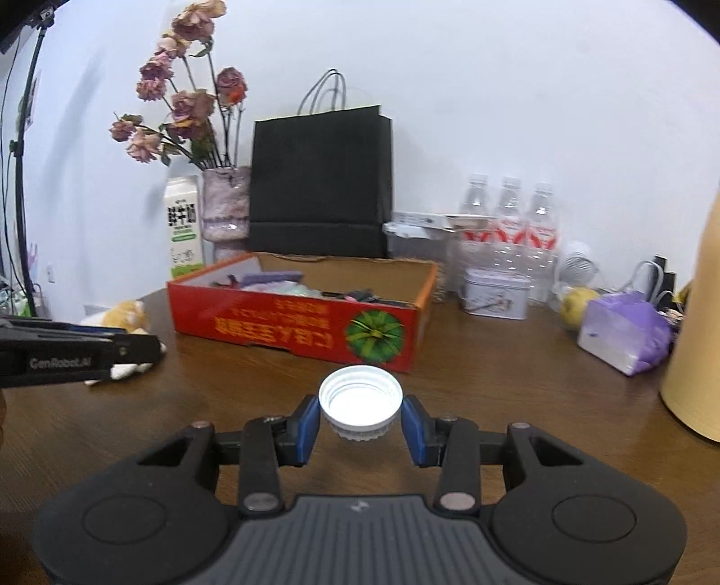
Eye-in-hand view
How long would a straight line from pixel (210,180) to pixel (476,142) be?
[A] 722 mm [B] 504 mm [C] 1035 mm
Answer: [B]
In this image, is pixel (476,142) over 700 mm away from the camera?
[A] Yes [B] No
Answer: [B]
Report the depth value at pixel (483,137).
[A] 267 mm [B] 514 mm
Answer: [B]
If you stretched a string from pixel (483,137) straight to pixel (376,293), how long would it be?
[A] 353 mm [B] 582 mm
Answer: [A]
If I'm looking through this camera, how far away is pixel (187,177)?
[A] 219 mm [B] 576 mm [C] 135 mm [D] 355 mm
Answer: [B]
How much distance separates the camera from pixel (276,220)?
[A] 304 mm [B] 1982 mm [C] 1061 mm [D] 568 mm
Answer: [D]
